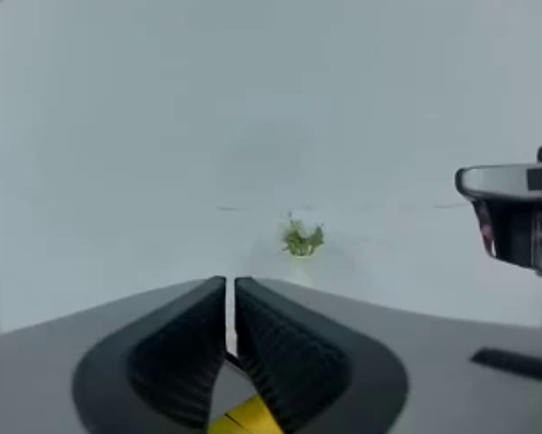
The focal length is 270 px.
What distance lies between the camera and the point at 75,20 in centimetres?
71.3

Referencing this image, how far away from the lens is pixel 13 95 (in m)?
0.740

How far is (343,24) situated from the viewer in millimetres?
788

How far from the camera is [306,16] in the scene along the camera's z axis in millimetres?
776

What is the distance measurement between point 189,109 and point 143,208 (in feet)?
1.226

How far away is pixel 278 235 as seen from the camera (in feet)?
2.864

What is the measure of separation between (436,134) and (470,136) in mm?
154

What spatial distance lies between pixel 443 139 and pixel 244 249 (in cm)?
77.9

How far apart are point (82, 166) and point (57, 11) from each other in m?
0.738

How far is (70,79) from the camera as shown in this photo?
752mm

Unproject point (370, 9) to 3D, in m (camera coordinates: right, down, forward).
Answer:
(0.401, -0.723, 0.786)

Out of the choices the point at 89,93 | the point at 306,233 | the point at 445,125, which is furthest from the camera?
the point at 445,125

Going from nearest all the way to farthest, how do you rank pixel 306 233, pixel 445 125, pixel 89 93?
pixel 306 233, pixel 89 93, pixel 445 125

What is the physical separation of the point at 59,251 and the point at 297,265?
2.860 ft

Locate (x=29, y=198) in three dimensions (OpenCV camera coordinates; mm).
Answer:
(-944, -22, 811)

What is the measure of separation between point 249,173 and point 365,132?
402 mm

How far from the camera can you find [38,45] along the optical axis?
0.714 meters

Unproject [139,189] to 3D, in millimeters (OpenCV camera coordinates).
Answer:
(-438, -79, 829)

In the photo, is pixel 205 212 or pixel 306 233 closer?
pixel 306 233

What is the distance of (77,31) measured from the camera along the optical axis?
0.722m

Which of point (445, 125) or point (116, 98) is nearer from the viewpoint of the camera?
point (116, 98)

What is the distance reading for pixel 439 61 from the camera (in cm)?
82.7

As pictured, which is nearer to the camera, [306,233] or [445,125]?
[306,233]
